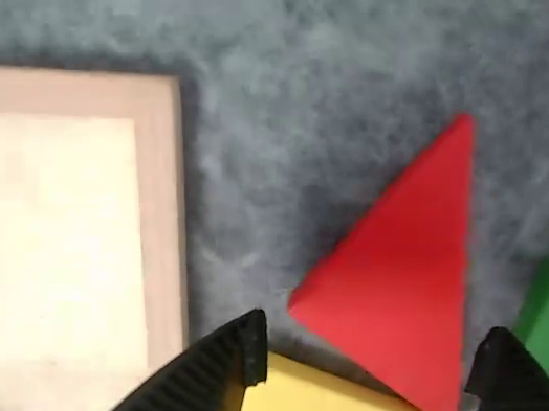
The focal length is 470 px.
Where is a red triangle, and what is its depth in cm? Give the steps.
Pixel: (382, 298)
Opposite edges: (317, 265), (463, 272)
Apparent size = sqrt((463 - 317)^2 + (272 - 265)^2) = 146 px
Actual size ≈ 3.9 cm
Distance = focal length * actual size / apparent size = 470 * 3.9 / 146 = 12.6 cm
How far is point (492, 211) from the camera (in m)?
0.131
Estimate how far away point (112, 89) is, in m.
0.113
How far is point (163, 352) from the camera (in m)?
0.138
